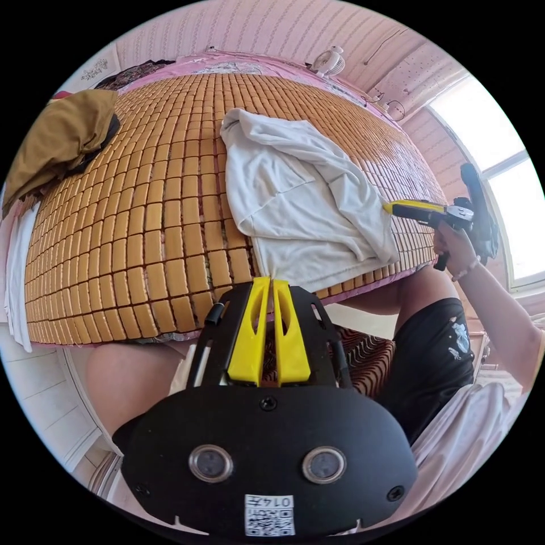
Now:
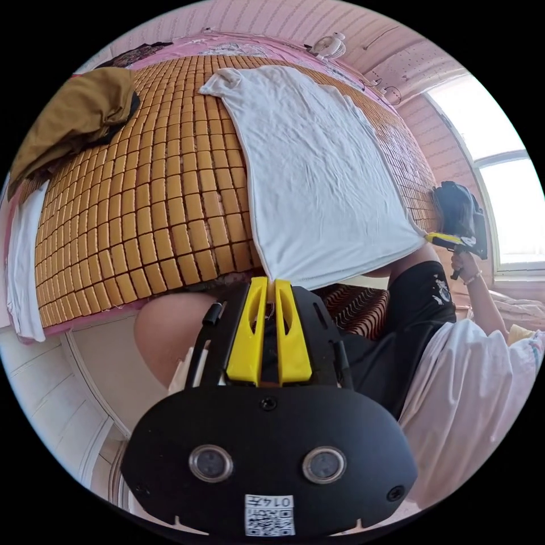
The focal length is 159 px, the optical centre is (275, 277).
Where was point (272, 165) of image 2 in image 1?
[239, 191]
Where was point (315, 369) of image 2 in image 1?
on the gripper
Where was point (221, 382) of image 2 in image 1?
on the gripper
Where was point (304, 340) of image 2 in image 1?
on the gripper
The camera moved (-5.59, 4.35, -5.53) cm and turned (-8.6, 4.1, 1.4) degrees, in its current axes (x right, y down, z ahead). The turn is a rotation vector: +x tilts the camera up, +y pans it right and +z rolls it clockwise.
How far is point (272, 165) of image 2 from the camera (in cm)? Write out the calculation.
In image 1: (239, 191)
Lens distortion: too large to triangulate
Depth ≈ 21.3 cm
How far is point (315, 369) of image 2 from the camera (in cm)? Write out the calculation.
In image 1: it moves with the camera, so can't triangulate
Depth ≈ 6.1 cm
